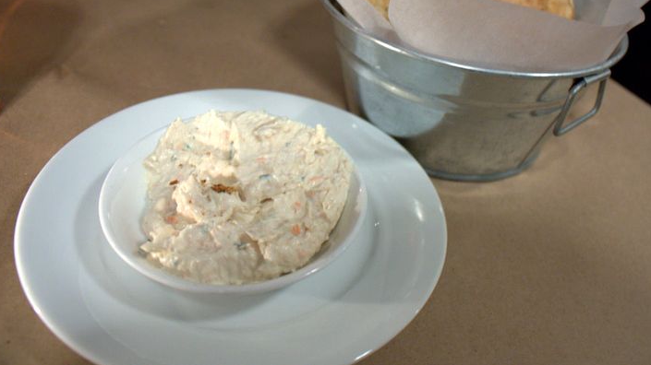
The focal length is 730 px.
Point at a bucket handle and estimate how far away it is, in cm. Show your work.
Location: (573, 97)
Edges: (555, 135), (607, 68)
Span in pixels = sqrt((607 - 555)**2 + (135 - 68)**2) = 85 px
Physical span ~ 4.7 cm
Distance = focal length * physical span / span in pixels = 730 * 4.7 / 85 = 40.4 cm
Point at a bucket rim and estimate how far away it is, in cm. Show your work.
Location: (462, 66)
Edges: (323, 5), (614, 64)
Span in pixels = sqrt((614 - 323)**2 + (64 - 5)**2) = 297 px
Physical span ~ 16.9 cm
Distance = focal length * physical span / span in pixels = 730 * 16.9 / 297 = 41.5 cm
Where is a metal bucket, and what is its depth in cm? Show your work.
Location: (460, 103)
Edges: (343, 78), (590, 117)
Span in pixels = sqrt((590 - 343)**2 + (117 - 78)**2) = 250 px
Physical span ~ 14.4 cm
Distance = focal length * physical span / span in pixels = 730 * 14.4 / 250 = 42.0 cm
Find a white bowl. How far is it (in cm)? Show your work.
Location: (133, 206)
Edges: (98, 208), (345, 247)
Span in pixels = sqrt((345 - 98)**2 + (247 - 208)**2) = 250 px
Physical span ~ 11.8 cm
Distance = focal length * physical span / span in pixels = 730 * 11.8 / 250 = 34.5 cm
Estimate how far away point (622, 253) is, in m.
0.42
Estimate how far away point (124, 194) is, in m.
0.35
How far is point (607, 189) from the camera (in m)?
0.46
